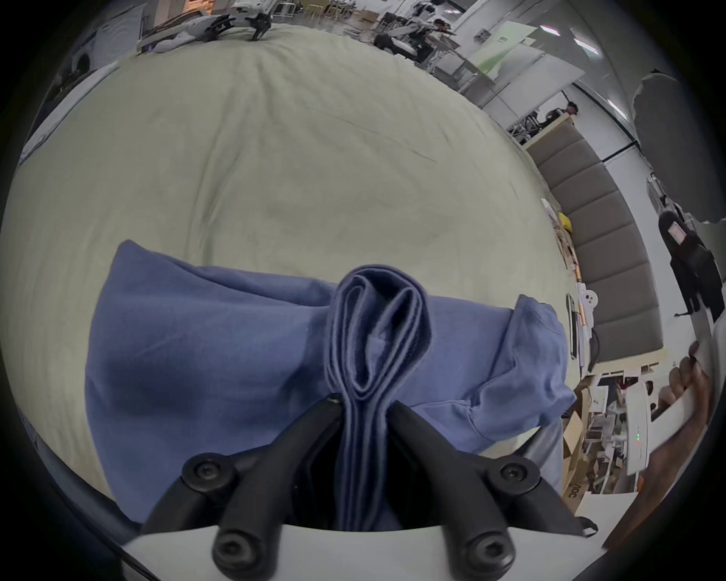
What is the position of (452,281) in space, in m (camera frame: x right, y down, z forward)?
(0.075, -0.008, 0.172)

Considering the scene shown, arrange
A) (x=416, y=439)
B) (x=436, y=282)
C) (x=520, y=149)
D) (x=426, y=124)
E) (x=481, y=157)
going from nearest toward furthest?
(x=416, y=439), (x=436, y=282), (x=426, y=124), (x=481, y=157), (x=520, y=149)

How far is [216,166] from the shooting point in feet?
0.362

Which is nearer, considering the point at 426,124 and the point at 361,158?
the point at 361,158

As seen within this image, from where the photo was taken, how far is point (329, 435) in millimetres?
66

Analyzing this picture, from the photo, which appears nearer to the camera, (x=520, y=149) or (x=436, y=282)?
(x=436, y=282)

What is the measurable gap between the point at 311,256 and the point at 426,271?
0.088m

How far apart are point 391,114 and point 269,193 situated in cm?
21.7

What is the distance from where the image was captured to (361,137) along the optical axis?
0.574ft

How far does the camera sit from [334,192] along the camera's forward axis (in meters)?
0.145

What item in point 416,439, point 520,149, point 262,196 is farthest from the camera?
point 520,149

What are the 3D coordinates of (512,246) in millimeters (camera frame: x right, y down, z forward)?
(215, -64, 256)

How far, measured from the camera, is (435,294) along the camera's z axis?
0.159 meters

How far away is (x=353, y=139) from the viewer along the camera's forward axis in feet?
0.557

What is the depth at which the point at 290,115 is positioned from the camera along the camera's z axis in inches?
5.79

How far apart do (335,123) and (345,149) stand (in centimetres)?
4.2

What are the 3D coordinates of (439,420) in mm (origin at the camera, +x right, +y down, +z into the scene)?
(53, 91, 127)

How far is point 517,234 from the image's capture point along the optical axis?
280 mm

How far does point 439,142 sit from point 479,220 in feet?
0.444

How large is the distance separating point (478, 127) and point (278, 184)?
61.3 cm

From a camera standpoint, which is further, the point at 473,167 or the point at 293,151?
the point at 473,167

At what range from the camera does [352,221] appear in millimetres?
145

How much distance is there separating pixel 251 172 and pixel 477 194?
0.882 feet
